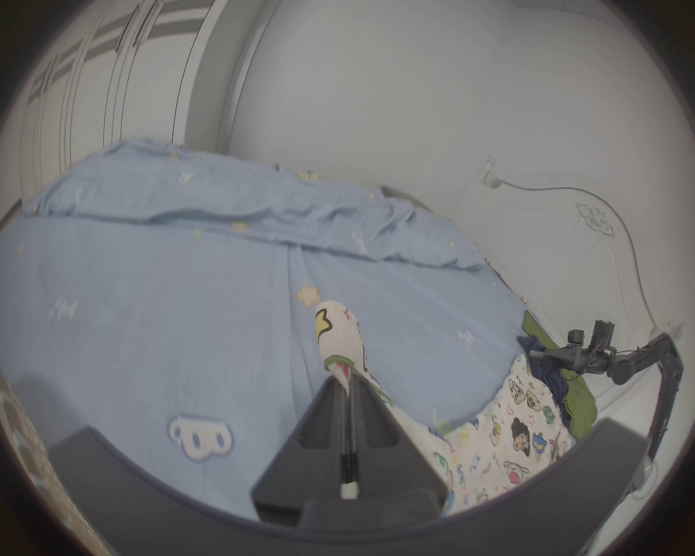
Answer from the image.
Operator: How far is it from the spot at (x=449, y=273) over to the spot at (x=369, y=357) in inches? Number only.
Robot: 17.2
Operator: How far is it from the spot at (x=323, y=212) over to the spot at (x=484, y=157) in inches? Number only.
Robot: 51.0
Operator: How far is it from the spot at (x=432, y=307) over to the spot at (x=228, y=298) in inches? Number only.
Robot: 13.6
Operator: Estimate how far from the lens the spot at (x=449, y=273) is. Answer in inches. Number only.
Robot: 20.9
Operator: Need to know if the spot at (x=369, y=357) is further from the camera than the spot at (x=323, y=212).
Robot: No
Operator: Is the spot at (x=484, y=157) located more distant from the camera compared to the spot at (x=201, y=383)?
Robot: Yes
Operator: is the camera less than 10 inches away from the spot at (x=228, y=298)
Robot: Yes
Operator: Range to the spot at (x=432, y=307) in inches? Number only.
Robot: 13.7
